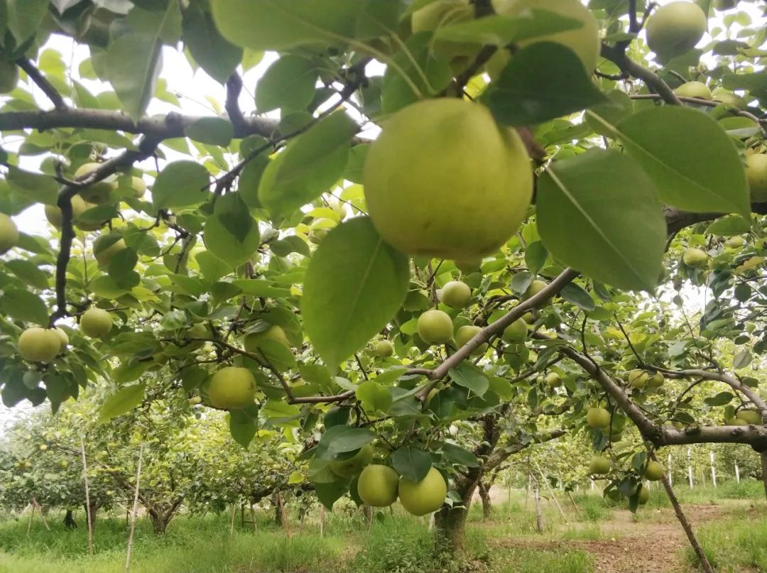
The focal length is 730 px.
From the lens, the green leaf at pixel x=682, y=165 is about 461 millimetres away.
Depth comparison of the twig at pixel x=42, y=83 and the tree trunk at pixel x=457, y=517: the farther is the tree trunk.
The 3D distance between the tree trunk at pixel x=457, y=517 and the twig at pixel x=42, y=83 comes to 3896 millimetres.
A straight line from the large pear in foreground at pixel x=447, y=181 to the green leaf at pixel x=682, y=165 would be 163 millimetres long.
Comparing the large pear in foreground at pixel x=447, y=181 with the surface at x=51, y=141, the object at greater depth is the surface at x=51, y=141.
Measured from the camera, the surface at x=19, y=0 is 597 millimetres away.
